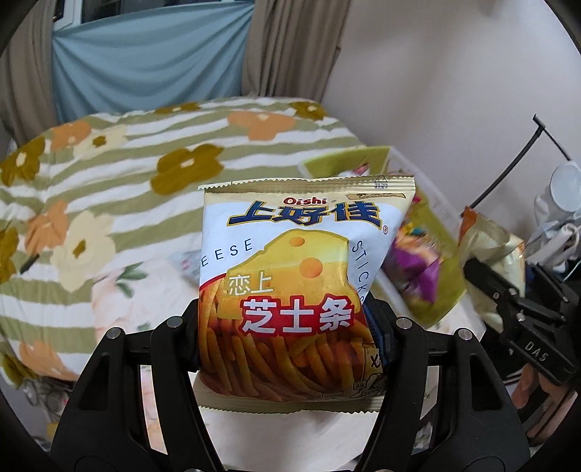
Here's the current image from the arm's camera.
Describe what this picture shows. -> A black gripper holds up a bag of Oishi snack sticks in front of a bed with a floral, striped cover, with an open box of other items and a second gripper on the right.
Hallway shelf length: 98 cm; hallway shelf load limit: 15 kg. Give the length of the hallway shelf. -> 98 cm
Would the point at (338, 190) be more than 23cm from the camera in this shot? -> nope
Do you think the point at (183, 228) or the point at (341, 187) is closer to the camera? -> point at (341, 187)
Estimate the camera's range to the point at (179, 262). Measure in centimeters. -> 32.9
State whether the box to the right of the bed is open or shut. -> It is open.
Depth check: which is nearer the camera, the point at (297, 106) or the box seen at (435, 218)? -> box seen at (435, 218)
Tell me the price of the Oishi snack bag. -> I can't tell its price from the photo.
